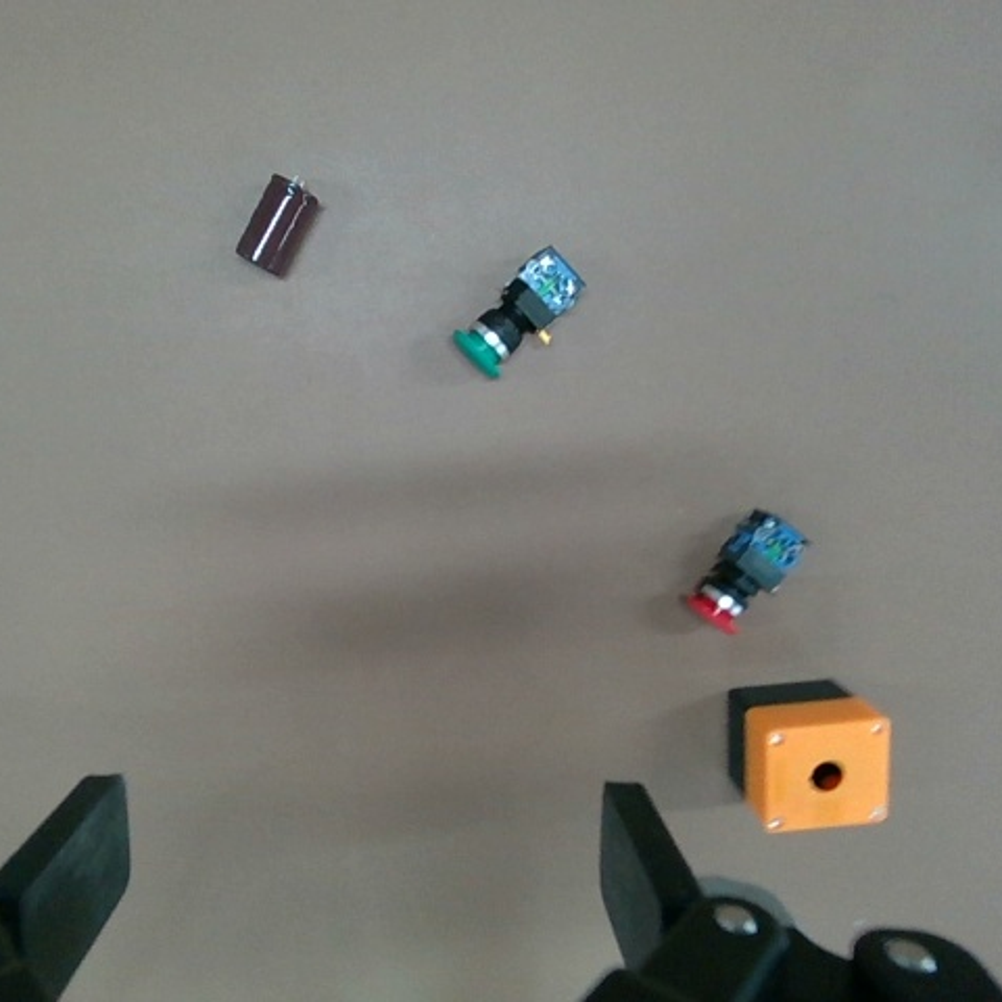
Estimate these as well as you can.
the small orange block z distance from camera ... 49.8 cm
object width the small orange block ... 9.6 cm
